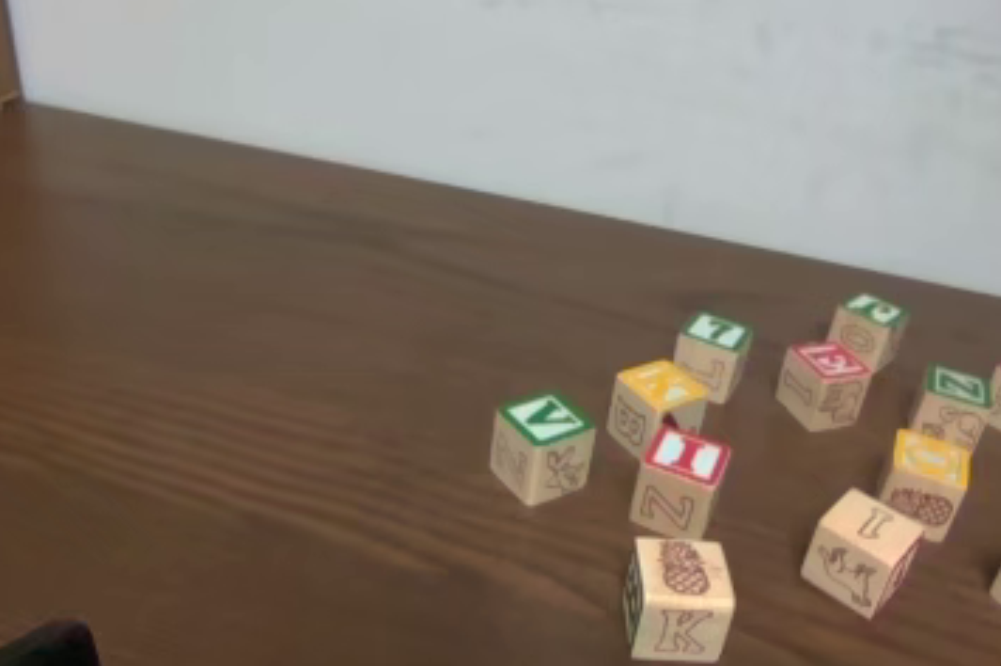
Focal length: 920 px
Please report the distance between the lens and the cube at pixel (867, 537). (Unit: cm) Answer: Depth: 32.9 centimetres.
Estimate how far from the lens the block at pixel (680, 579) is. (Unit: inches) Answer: Roughly 11.8 inches from the viewpoint.
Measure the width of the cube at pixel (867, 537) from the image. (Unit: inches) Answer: I'd put it at 1.3 inches.
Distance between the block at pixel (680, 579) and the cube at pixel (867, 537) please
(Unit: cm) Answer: I get 7.8 centimetres.
